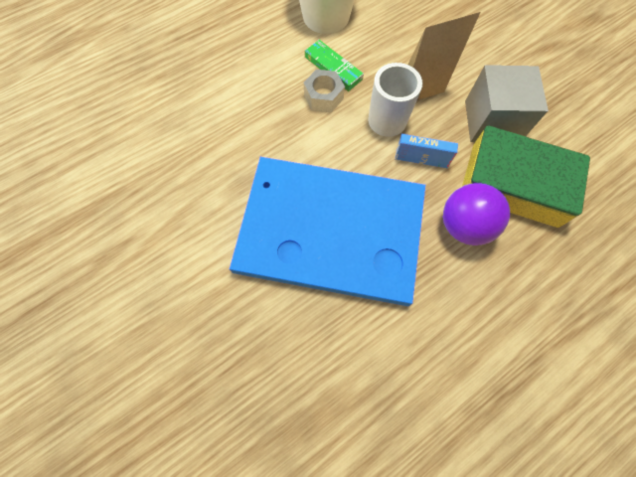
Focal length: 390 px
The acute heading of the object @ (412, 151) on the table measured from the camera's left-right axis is 11 degrees.
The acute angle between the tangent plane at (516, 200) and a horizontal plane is 89 degrees.
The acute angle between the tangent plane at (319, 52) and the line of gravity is 90 degrees.
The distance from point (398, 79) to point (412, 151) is 0.074 m.
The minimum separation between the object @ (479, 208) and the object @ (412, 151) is 0.036 m.
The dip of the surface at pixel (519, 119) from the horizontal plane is 90 degrees.
